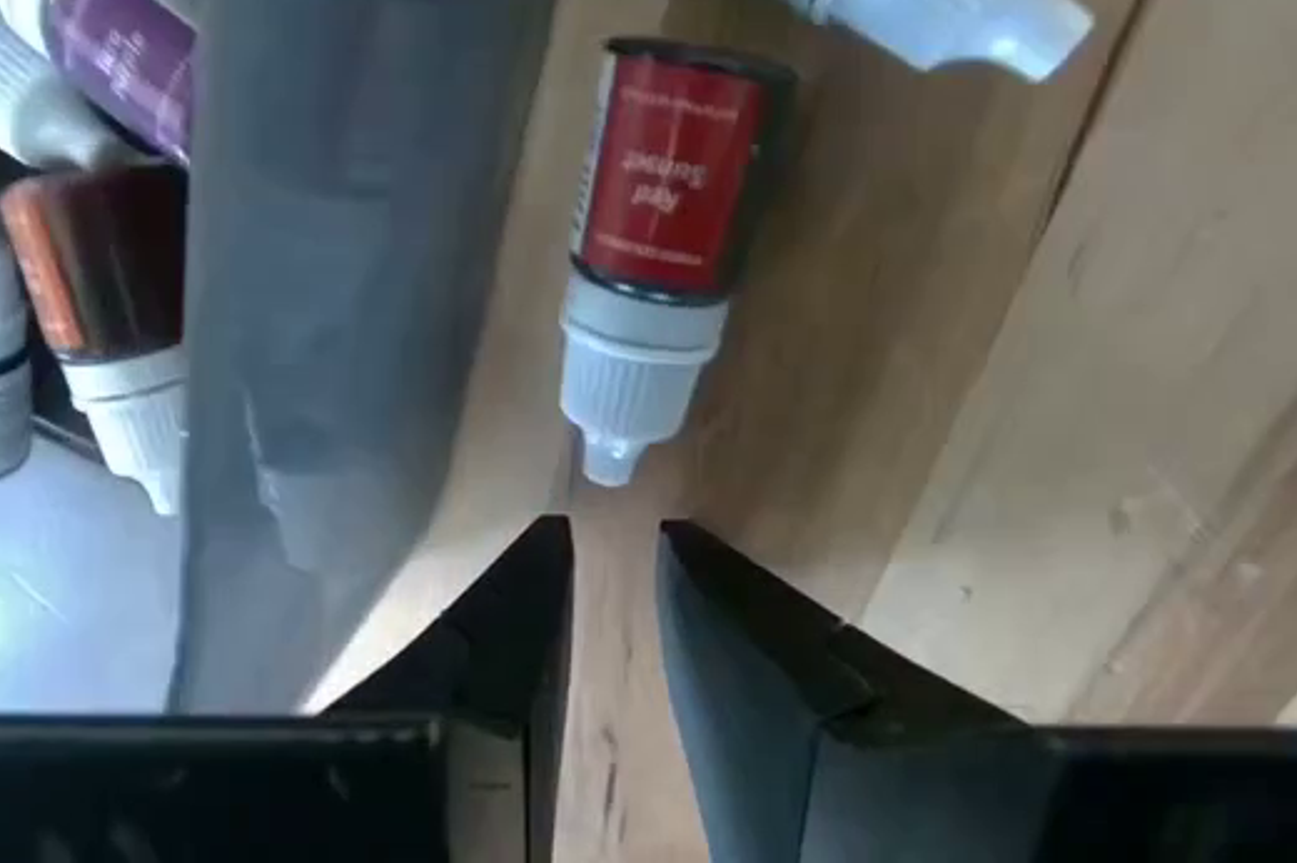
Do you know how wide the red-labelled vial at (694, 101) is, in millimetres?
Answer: Around 17 millimetres, I'd say.
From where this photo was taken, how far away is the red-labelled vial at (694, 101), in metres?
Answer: 0.072 metres, roughly.
